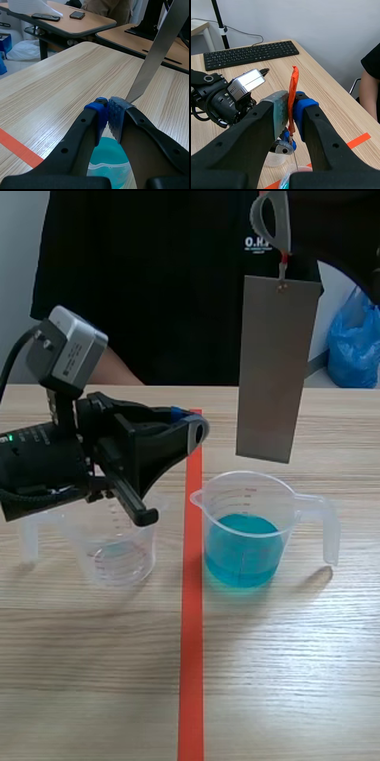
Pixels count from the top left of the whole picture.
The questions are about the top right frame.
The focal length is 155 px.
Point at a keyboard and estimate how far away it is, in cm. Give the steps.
Pixel: (252, 53)
Edge pixels: (203, 62), (296, 47)
Apparent span = √((296 − 203)² + (62 − 47)²) = 94 px
True span ≈ 41.7 cm
Distance from the camera = focal length × true span ÷ apparent span = 155 × 41.7 ÷ 94 = 68.8 cm
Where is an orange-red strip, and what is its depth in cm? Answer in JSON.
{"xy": [292, 96], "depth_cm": 11.6}
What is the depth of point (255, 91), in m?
0.570
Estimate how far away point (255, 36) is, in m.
0.906
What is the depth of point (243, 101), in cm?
25.7
